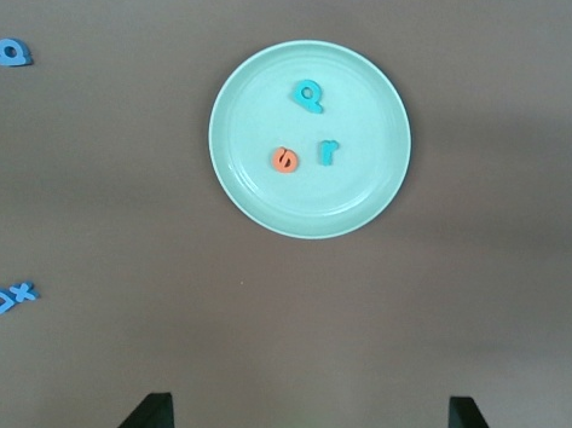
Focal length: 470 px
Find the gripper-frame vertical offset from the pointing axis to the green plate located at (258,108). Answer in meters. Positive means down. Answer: -0.15
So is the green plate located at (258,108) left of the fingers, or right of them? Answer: left
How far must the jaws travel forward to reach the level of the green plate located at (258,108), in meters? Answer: 0.32
